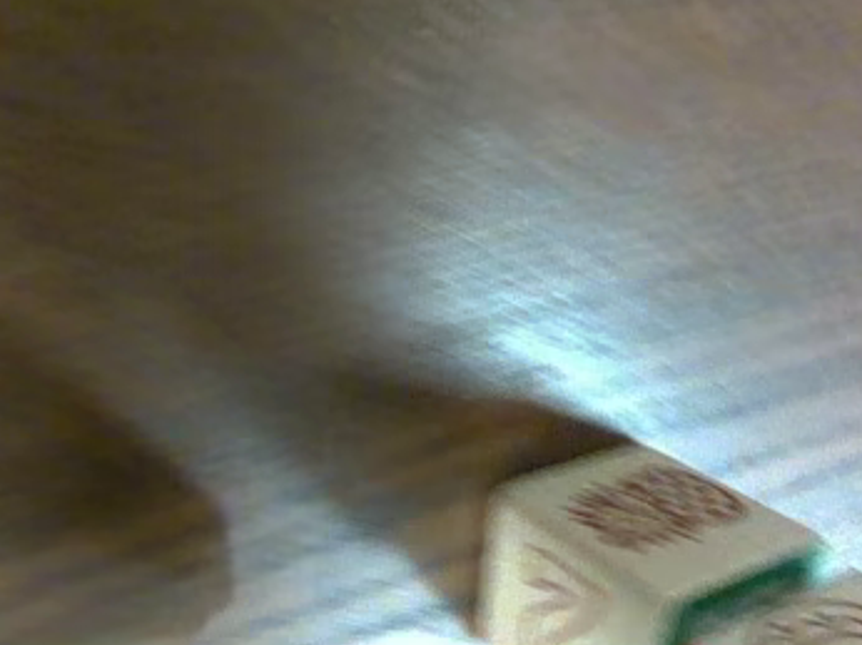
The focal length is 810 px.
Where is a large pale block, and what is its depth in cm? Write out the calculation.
Location: (636, 554)
Opposite edges: (527, 476), (694, 633)
Span in pixels = √((694 - 527)² + (633 - 476)²) = 229 px
Real span ≈ 3.1 cm
Depth = focal length × real span / span in pixels = 810 × 3.1 / 229 = 11.0 cm
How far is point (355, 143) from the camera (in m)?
0.090
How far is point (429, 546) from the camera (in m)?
0.115
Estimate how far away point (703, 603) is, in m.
0.095
